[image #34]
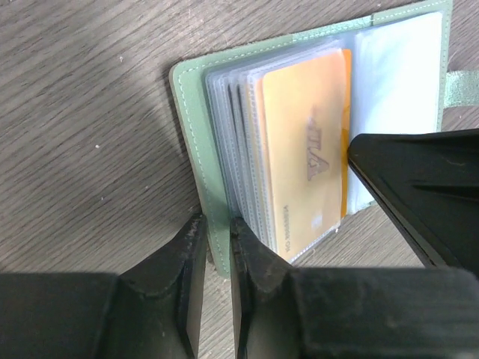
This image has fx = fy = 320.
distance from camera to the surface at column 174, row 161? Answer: 134 millimeters
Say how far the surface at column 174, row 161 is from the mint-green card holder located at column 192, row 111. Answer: 22 millimeters
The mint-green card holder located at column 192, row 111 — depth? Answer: 128 millimeters
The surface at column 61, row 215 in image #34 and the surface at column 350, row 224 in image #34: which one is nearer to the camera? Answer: The surface at column 61, row 215 in image #34
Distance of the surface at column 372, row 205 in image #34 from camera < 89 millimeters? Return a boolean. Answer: False
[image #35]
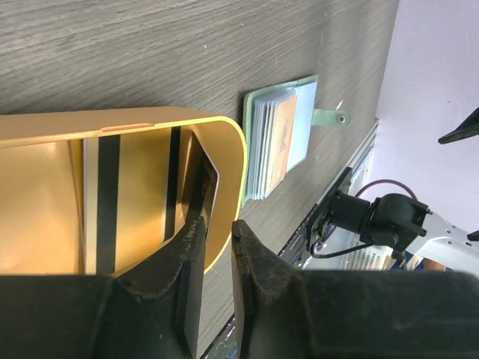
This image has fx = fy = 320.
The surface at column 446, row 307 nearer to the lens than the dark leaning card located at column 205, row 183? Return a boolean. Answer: True
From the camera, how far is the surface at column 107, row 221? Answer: 173 millimeters
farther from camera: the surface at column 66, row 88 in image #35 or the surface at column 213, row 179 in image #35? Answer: The surface at column 213, row 179 in image #35
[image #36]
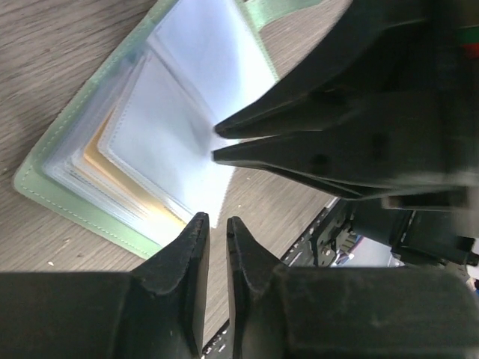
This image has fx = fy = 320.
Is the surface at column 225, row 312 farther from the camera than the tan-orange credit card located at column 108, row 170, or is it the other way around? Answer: The surface at column 225, row 312
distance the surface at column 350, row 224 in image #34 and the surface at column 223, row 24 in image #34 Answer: 142 millimeters
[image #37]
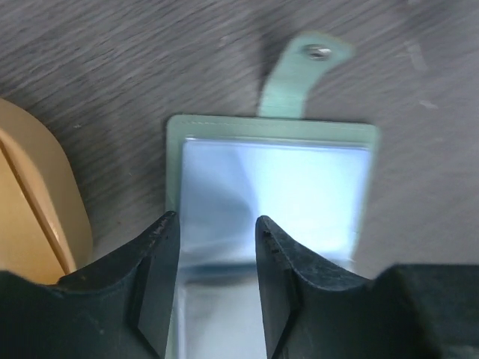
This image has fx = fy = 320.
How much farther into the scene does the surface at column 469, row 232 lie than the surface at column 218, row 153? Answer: 62 millimeters
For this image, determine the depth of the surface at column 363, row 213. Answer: 183 millimeters
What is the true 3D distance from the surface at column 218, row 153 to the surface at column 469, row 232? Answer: 171 millimeters
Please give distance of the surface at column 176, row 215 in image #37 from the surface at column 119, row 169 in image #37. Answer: 33 millimeters
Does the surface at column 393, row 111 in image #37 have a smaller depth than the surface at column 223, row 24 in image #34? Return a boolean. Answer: False
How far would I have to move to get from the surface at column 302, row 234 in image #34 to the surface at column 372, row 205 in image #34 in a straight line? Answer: 72 millimeters
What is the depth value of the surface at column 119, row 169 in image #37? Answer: 144 millimeters
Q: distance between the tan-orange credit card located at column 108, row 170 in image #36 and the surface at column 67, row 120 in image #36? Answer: 29 millimeters
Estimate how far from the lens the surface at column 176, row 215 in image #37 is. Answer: 143 millimeters
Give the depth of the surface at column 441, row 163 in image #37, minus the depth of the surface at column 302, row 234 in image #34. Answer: 33 millimeters
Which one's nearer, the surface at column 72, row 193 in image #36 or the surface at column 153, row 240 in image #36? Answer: The surface at column 72, row 193 in image #36
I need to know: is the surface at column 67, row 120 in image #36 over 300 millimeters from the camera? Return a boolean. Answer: False
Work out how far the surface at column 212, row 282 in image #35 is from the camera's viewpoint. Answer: 315 millimeters
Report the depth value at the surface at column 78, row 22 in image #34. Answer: 102 millimeters
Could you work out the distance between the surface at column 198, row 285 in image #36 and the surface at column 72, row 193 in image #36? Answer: 98 millimeters
